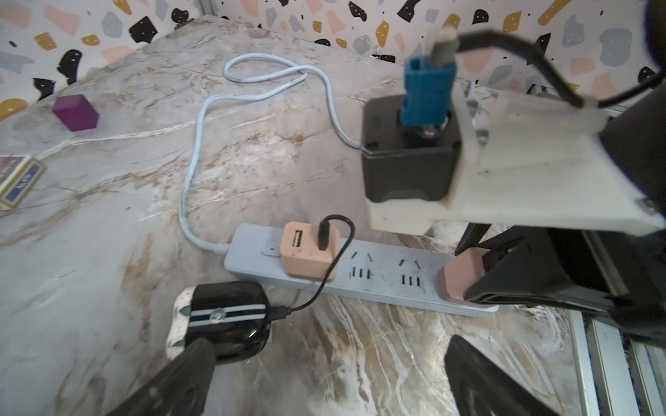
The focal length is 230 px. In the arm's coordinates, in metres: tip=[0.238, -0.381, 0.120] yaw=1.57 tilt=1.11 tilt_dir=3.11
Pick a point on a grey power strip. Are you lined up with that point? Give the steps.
Grey power strip: at (385, 273)
Going straight down, the gripper lands at: (321, 373)
Offset right in the image ≈ 0.052 m
Offset up in the image ≈ 0.064 m
Image right, in the arm's axes = (cos(yaw), sin(yaw)) = (cos(1.57), sin(1.57)) = (0.001, 1.000)
Image up, in the arm's axes = (-sin(yaw), cos(yaw)) = (-1.000, 0.001)
Move = offset right * image right + offset up * image up = 0.052 * (0.001, 1.000) + 0.064 * (-1.000, 0.001) = (-0.064, 0.052) m
Target = tip + move = (0.238, -0.381) + (-0.064, 0.052) = (0.174, -0.329) m
Distance to move = sqrt((-0.064)^2 + 0.052^2) = 0.082 m
Lined up (within 0.02 m)? 0.082 >= 0.02, so no
